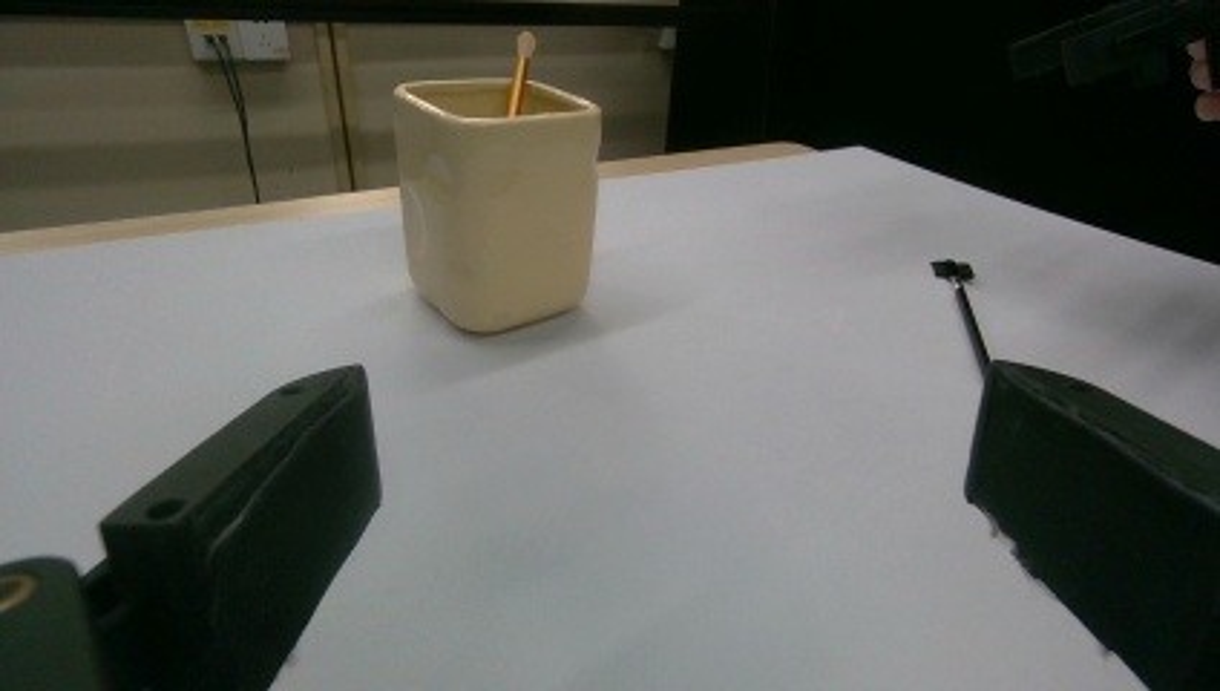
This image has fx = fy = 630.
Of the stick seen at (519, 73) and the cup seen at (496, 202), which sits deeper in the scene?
The stick
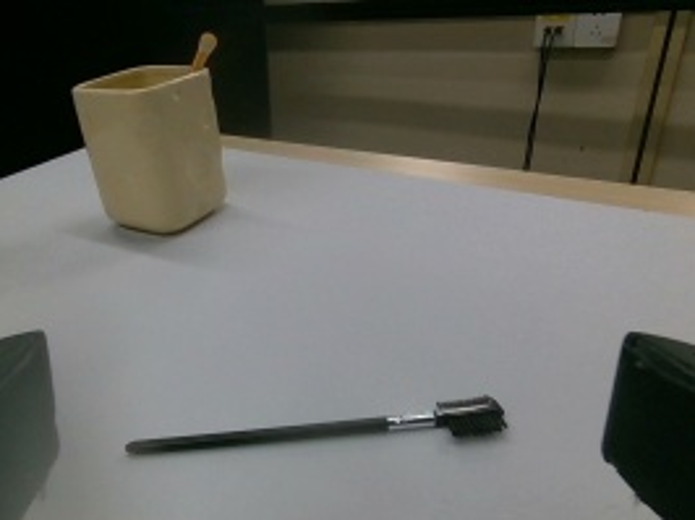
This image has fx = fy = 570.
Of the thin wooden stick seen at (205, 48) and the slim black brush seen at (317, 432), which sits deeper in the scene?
The thin wooden stick
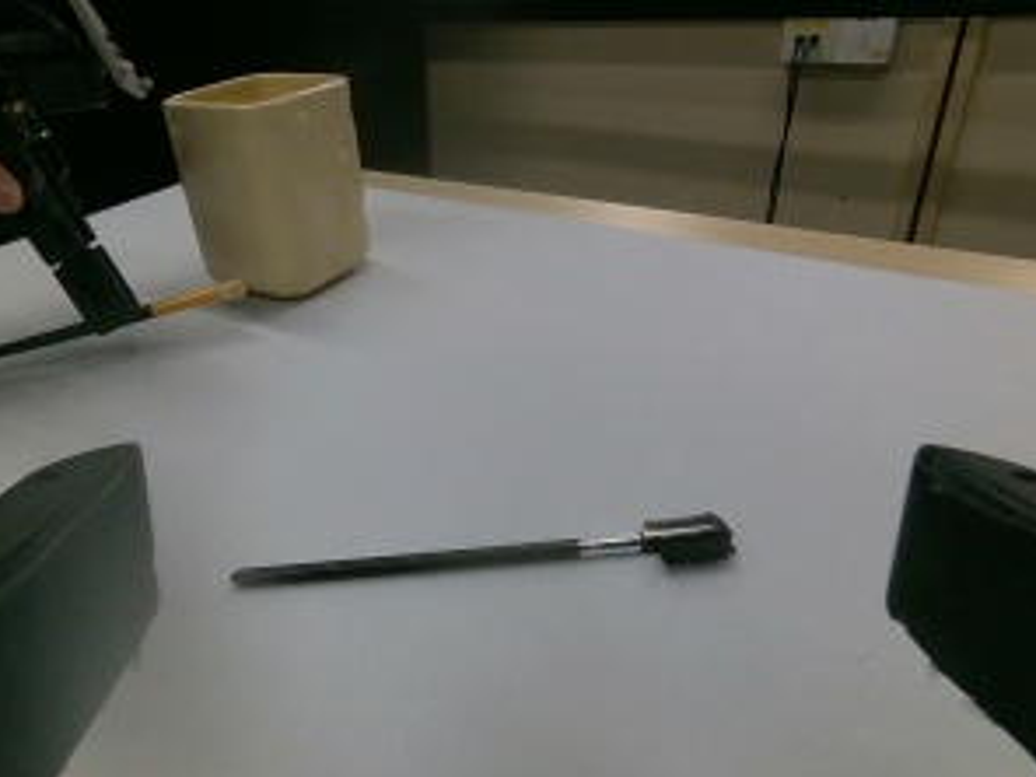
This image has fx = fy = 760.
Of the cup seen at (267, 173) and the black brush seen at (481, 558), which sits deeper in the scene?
The cup
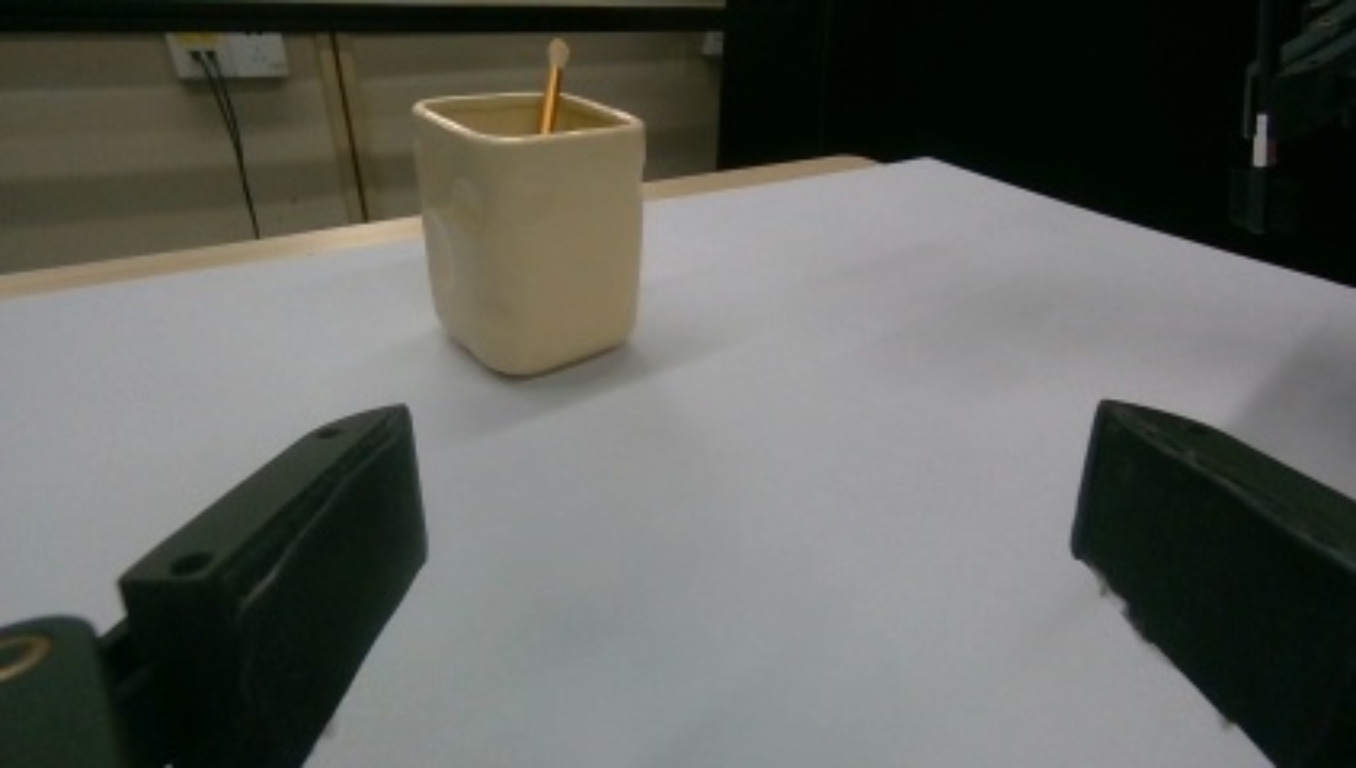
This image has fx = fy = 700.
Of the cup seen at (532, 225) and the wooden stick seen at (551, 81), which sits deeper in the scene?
The wooden stick
